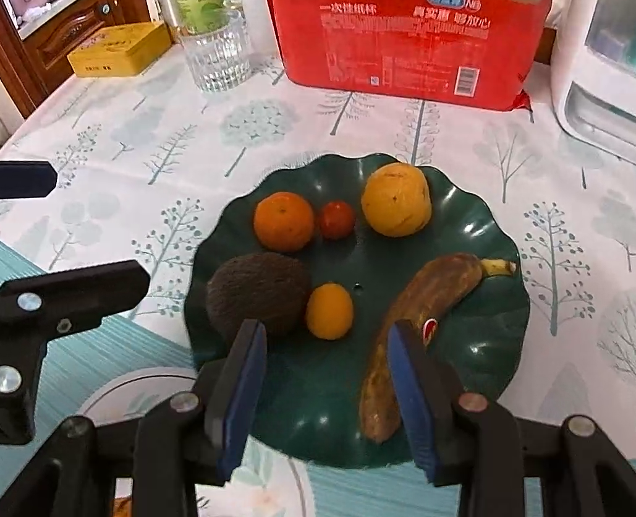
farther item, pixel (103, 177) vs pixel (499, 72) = pixel (103, 177)
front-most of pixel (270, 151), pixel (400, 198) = pixel (400, 198)
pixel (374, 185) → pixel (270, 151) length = 14.2 centimetres
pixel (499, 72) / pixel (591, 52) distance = 10.5 centimetres
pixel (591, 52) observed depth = 24.8 centimetres
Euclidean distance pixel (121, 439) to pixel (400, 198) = 22.8 centimetres
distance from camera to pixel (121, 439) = 7.1 centimetres
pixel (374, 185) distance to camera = 26.9 centimetres
